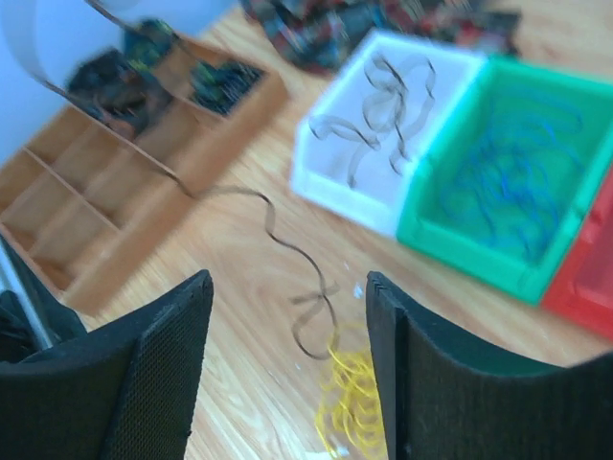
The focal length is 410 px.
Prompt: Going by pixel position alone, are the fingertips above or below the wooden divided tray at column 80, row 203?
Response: Below.

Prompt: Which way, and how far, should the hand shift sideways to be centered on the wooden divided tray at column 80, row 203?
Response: 25.1 cm to the left.

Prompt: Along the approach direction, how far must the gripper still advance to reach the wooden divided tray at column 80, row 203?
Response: Around 24.0 cm.

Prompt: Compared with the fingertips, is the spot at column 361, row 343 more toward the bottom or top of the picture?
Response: Bottom.

